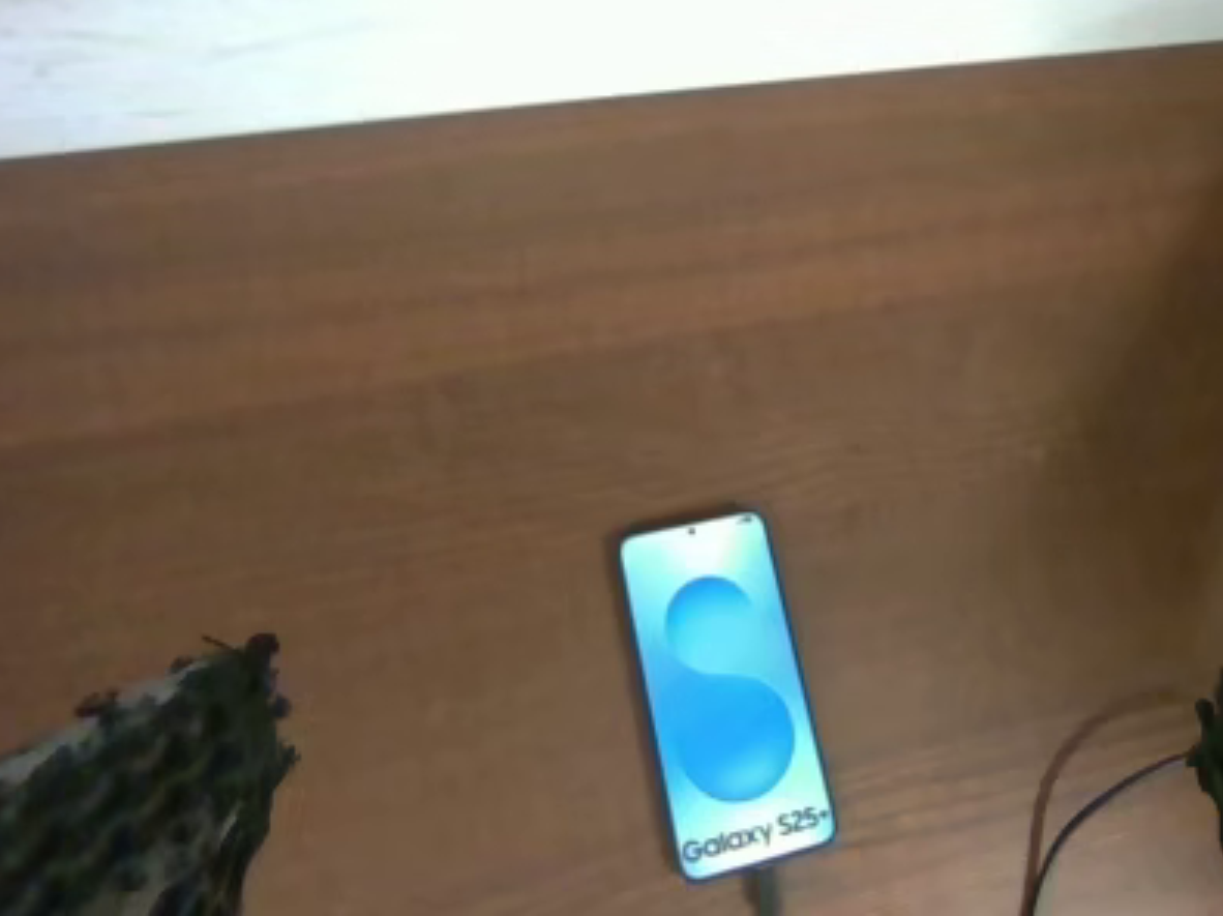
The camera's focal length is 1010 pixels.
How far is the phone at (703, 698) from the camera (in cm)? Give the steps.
Real size ≈ 7.2 cm
Endpoints: (650, 710), (799, 679)
Size in the image = √((799 - 650)² + (710 - 679)²) = 152 px
Distance = focal length × real size / size in the image = 1010 × 7.2 / 152 = 47.8 cm
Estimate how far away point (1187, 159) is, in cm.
65.4
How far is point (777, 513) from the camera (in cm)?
51.9
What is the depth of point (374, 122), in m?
0.548
